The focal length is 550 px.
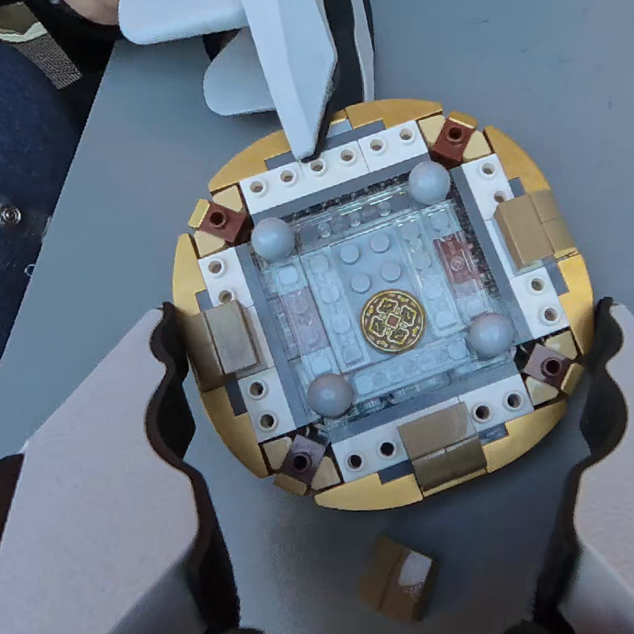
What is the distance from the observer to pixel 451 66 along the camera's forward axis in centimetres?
19.3

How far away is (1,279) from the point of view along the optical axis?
228mm

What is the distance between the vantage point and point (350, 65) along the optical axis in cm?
16.6

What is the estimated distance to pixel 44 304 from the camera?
21.2cm

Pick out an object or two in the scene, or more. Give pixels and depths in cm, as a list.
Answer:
- round lego model [381, 308]: 13.5 cm
- grey tabletop [627, 23]: 17.5 cm
- loose tan brick [397, 577]: 12.8 cm

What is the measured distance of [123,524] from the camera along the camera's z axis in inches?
3.03

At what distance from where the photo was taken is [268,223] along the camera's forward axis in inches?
5.52

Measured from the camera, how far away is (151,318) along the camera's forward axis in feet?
0.407
